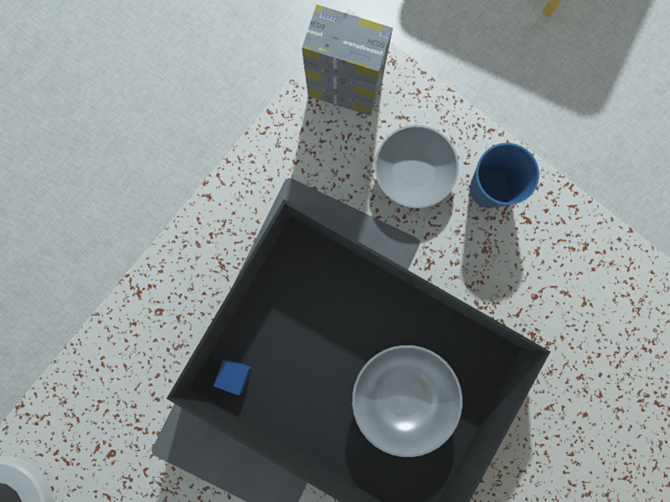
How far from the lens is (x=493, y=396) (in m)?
0.990

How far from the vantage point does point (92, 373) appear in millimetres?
997

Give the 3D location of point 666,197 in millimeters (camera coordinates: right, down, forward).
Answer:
(811, -132, 1668)

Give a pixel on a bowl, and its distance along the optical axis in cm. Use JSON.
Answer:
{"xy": [407, 401], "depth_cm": 98.6}

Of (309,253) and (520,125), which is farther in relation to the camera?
(520,125)

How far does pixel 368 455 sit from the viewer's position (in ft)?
3.224

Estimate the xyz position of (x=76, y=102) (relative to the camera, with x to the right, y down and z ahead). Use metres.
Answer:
(-0.642, -0.369, 1.692)

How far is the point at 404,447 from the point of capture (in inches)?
37.24

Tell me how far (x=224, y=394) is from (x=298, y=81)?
481 millimetres

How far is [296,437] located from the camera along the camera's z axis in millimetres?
985

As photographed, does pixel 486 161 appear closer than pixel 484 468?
No

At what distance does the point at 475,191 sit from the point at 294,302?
306 millimetres

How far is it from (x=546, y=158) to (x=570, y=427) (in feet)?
2.824

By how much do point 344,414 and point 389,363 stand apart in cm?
10.0

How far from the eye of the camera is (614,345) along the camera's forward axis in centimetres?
100.0

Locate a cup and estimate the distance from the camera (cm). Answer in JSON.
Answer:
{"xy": [504, 176], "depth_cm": 101.4}

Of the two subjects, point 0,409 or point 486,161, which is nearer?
point 486,161

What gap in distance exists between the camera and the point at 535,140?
1.681 m

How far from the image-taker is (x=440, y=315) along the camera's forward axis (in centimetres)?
100.1
